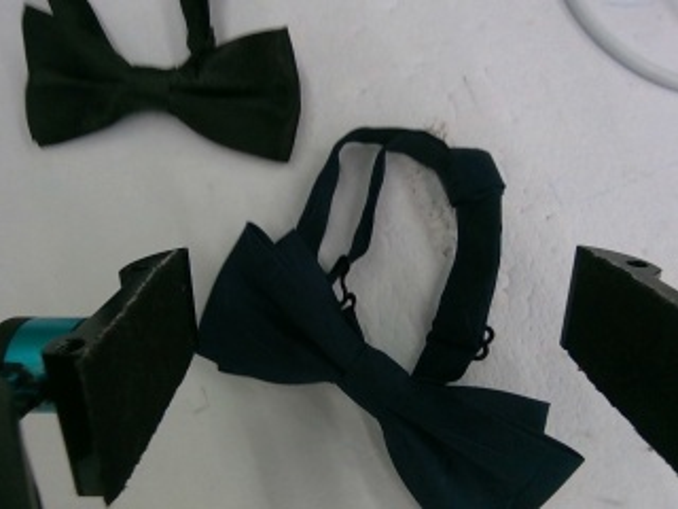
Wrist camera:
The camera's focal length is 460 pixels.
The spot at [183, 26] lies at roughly 18.2 cm from the camera.
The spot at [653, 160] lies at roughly 19.0 cm from the camera.
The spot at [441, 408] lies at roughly 13.9 cm from the camera.
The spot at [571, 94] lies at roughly 19.3 cm from the camera.
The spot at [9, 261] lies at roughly 15.4 cm from the camera.
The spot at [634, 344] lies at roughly 8.2 cm from the camera.
